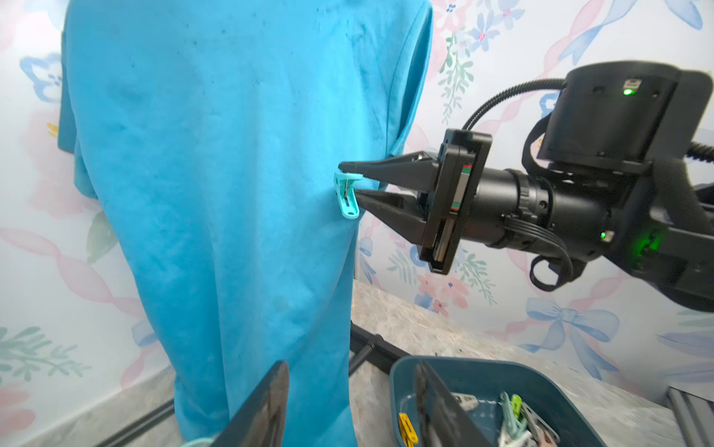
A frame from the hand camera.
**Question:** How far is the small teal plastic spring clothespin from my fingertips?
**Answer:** 0.129 m

